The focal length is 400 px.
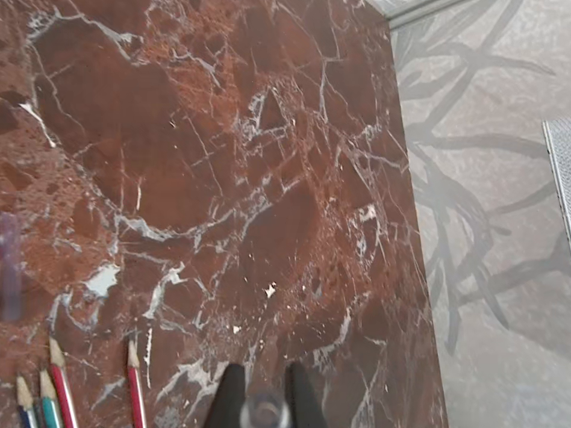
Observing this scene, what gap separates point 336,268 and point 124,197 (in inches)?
10.55

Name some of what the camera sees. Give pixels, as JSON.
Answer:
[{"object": "short clear tube-shaped cap", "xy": [264, 420]}]

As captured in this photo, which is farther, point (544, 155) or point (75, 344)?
point (544, 155)

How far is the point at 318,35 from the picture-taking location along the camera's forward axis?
1.608ft

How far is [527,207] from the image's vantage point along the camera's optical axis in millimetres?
674

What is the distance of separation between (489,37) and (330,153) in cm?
42.9

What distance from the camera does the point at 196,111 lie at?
0.311 meters

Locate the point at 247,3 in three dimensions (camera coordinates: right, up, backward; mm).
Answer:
(-38, 197, -380)

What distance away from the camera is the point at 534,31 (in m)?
0.655

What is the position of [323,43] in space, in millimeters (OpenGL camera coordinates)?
(48, 208, -503)

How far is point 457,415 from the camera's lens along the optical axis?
0.744 m

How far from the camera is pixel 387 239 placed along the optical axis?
58.6cm

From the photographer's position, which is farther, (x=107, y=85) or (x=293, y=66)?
(x=293, y=66)

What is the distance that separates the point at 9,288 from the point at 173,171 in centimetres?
12.3

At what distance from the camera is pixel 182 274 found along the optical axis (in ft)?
0.942

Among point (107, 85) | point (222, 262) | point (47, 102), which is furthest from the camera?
point (222, 262)

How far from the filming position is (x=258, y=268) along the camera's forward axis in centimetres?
35.3

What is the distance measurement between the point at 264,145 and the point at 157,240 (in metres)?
0.147
